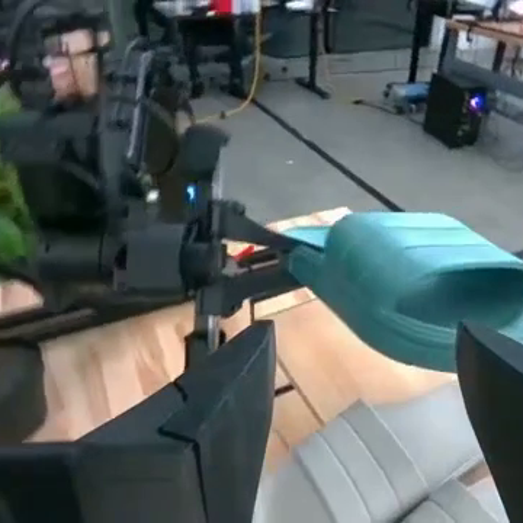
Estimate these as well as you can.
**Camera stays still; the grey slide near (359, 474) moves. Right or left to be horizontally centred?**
Left.

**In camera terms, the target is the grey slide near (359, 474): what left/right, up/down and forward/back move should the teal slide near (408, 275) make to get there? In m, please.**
Left 0.019 m, down 0.157 m and forward 0.116 m.

